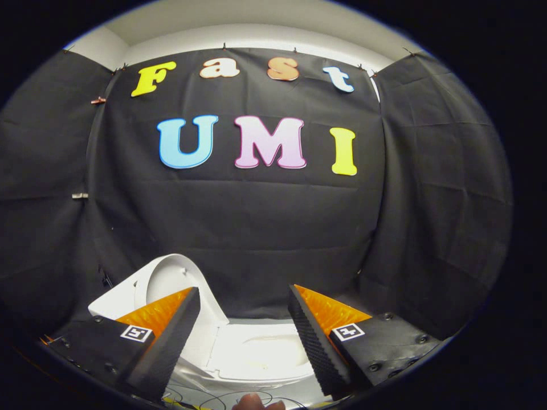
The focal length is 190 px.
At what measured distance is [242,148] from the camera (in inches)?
34.86

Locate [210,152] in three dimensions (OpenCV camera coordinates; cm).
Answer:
(-30.5, -30.6, 86.0)

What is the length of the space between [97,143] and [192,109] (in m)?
0.686

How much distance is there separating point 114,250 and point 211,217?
71.5cm

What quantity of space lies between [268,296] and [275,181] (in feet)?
2.522

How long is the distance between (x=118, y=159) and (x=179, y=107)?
0.494 m

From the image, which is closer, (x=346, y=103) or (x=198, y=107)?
(x=198, y=107)

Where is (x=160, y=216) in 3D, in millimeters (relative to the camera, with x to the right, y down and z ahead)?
(-581, 62, 839)

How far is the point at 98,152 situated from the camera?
726 mm

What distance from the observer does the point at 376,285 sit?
0.995 meters

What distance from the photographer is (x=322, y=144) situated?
95.0cm

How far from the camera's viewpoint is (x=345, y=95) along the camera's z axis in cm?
94.8

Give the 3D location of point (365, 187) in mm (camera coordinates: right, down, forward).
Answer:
(550, -125, 1012)

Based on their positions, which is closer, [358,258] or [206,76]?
[206,76]

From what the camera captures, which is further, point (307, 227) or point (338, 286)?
point (338, 286)

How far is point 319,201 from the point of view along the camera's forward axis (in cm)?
97.1

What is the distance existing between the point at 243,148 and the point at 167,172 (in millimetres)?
413

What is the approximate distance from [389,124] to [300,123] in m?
0.645

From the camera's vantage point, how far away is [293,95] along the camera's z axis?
901 mm

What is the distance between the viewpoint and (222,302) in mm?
964

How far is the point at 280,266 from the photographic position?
3.216ft
